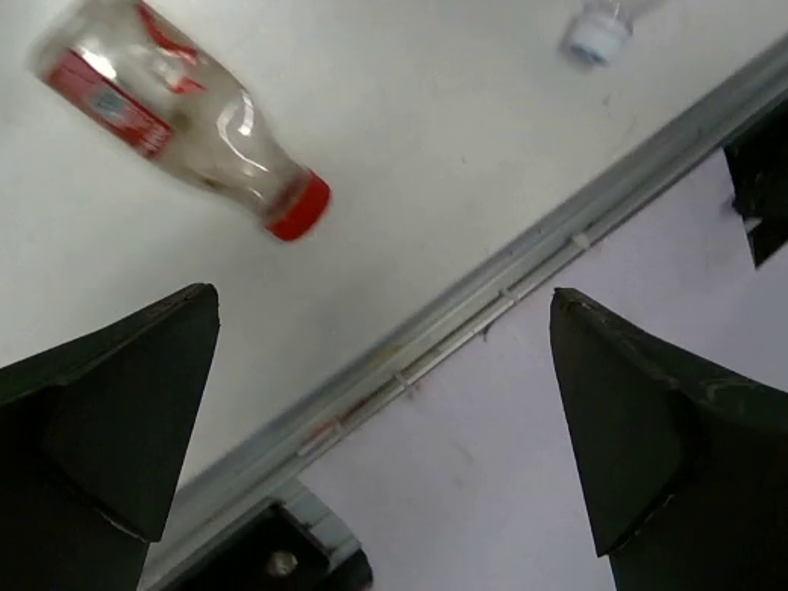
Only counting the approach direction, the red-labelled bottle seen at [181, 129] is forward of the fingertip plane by 13 cm.
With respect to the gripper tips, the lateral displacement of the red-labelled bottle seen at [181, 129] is 10 cm to the left.
